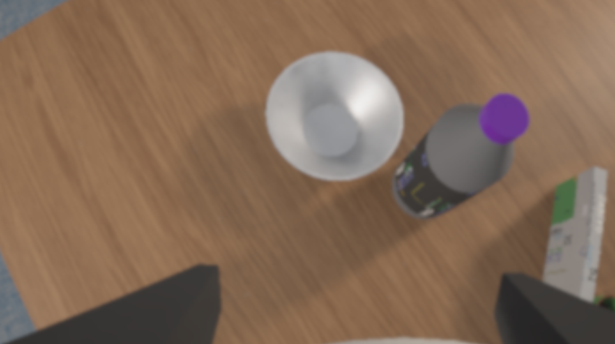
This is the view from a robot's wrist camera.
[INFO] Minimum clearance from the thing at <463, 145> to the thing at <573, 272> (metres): 0.110 metres
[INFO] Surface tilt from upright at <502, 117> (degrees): 90 deg
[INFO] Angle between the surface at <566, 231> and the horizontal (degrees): 90 deg
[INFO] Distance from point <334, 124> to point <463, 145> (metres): 0.178 metres
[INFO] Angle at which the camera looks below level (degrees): 74 deg
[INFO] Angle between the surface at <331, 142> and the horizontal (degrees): 0 deg
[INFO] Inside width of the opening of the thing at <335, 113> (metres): 0.116 metres
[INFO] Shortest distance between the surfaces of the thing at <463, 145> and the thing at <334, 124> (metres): 0.013 metres
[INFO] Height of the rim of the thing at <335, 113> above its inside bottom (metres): 0.043 metres
